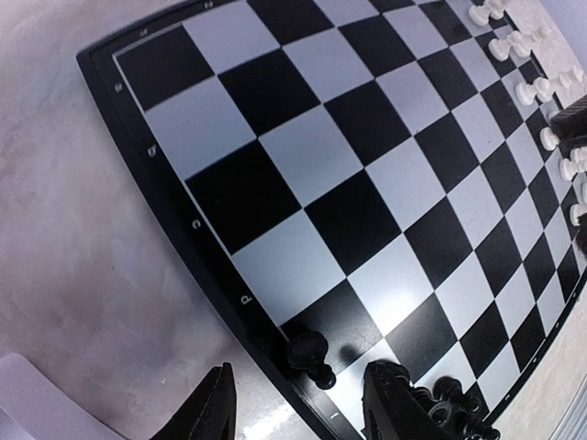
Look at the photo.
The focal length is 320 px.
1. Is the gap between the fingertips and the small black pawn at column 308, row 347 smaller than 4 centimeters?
Yes
